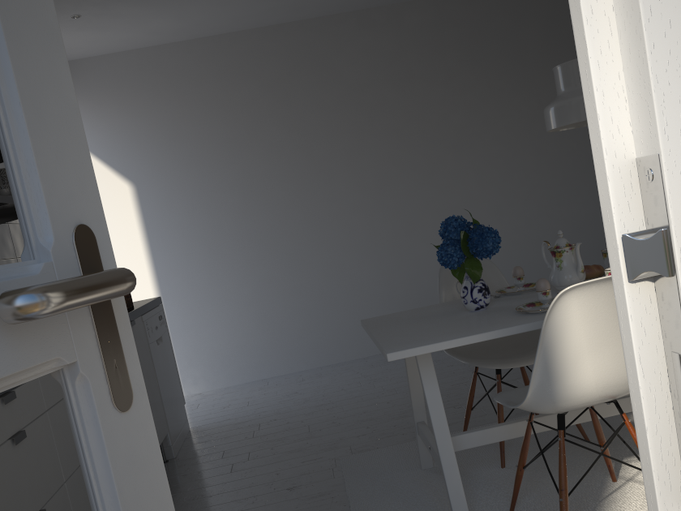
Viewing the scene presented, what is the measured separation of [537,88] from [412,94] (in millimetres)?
980

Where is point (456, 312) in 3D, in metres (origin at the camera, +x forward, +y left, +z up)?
(2.66, -0.43, -0.21)

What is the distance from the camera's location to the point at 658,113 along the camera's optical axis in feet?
1.08

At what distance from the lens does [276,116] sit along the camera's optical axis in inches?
215

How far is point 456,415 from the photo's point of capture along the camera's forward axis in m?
3.59

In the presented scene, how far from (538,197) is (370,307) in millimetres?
1571

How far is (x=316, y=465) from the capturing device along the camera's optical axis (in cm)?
327

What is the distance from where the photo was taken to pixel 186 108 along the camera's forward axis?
17.7ft

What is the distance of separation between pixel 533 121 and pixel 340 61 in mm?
1550

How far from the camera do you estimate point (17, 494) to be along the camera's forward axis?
6.31ft

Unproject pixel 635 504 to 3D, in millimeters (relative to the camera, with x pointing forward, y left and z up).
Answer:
(2236, -947, -800)

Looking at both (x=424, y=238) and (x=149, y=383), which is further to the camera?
(x=424, y=238)

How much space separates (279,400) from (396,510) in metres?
2.22

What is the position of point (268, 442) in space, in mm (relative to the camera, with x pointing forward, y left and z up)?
(3792, 383, -996)

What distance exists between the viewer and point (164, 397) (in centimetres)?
392

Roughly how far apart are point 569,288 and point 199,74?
13.6 ft

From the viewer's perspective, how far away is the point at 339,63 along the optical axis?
5465mm

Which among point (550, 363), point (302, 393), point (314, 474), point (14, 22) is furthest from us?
point (302, 393)

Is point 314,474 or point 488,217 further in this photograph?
point 488,217

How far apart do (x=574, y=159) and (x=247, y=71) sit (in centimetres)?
259

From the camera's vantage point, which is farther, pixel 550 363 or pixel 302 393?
pixel 302 393

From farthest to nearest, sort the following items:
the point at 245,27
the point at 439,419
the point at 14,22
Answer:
the point at 245,27 > the point at 439,419 > the point at 14,22

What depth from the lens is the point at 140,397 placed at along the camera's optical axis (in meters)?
0.86
